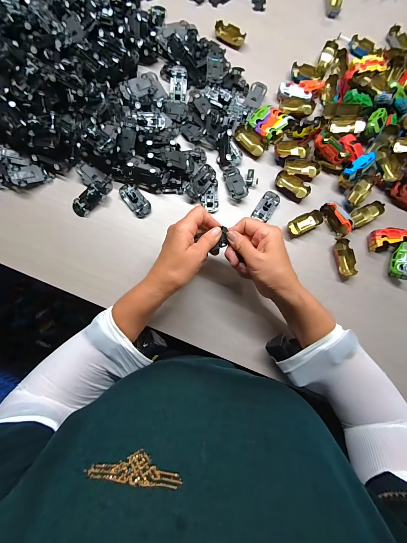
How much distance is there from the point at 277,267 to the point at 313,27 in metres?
0.580

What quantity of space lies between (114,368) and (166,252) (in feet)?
0.557

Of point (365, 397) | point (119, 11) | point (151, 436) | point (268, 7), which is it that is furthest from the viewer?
point (268, 7)

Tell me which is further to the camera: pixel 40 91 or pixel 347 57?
pixel 347 57

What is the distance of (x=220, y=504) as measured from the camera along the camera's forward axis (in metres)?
0.166

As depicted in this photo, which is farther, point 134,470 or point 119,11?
point 119,11

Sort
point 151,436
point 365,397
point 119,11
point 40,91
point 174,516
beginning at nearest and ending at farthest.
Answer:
1. point 174,516
2. point 151,436
3. point 365,397
4. point 40,91
5. point 119,11

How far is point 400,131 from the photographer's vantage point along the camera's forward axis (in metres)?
0.460

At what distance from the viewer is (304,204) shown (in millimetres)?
447

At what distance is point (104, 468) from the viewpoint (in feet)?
0.571

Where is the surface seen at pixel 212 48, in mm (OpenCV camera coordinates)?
(17, -426, 466)

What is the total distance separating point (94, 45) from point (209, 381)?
0.551m

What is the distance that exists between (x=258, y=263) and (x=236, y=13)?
565 mm

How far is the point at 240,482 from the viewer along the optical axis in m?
0.180

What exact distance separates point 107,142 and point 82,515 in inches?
16.81

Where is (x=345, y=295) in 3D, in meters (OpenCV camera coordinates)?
(0.246, 0.041, 0.423)

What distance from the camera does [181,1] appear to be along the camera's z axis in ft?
1.643

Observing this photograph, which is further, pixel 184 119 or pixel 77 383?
pixel 184 119

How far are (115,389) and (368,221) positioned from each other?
49.1cm

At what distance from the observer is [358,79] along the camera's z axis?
0.452 m

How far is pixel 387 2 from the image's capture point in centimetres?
53.6

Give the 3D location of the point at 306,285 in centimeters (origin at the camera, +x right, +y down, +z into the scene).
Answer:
(18.2, 2.5, 43.1)

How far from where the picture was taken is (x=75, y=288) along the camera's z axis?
40.4cm
